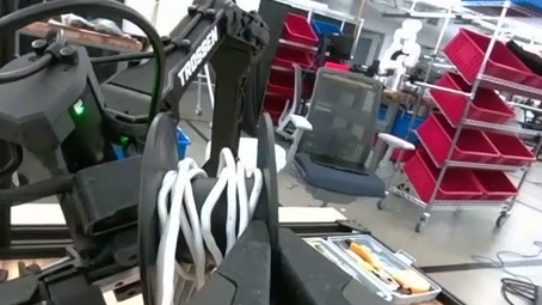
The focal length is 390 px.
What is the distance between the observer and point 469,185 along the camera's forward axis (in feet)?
11.150

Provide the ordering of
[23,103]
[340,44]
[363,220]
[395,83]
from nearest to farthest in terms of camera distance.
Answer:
[23,103]
[363,220]
[395,83]
[340,44]

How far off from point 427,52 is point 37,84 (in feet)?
13.309

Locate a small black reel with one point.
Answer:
(208, 217)

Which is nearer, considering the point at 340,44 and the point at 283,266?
the point at 283,266

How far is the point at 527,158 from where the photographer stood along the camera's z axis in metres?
3.568

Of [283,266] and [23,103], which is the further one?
[23,103]

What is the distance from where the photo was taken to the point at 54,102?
0.227 m

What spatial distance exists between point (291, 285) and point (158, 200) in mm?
54

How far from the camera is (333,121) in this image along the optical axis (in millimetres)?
2726

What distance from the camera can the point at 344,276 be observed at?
0.073 meters

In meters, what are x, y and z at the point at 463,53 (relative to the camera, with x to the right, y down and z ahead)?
(1.445, -0.743, 3.100)

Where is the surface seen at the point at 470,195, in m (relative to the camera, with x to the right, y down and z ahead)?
(1.653, 0.363, 3.350)

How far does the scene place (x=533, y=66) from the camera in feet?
10.910

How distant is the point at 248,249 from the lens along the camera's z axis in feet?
0.277

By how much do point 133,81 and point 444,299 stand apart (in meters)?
0.662

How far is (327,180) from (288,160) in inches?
12.06

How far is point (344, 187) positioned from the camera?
2.254m
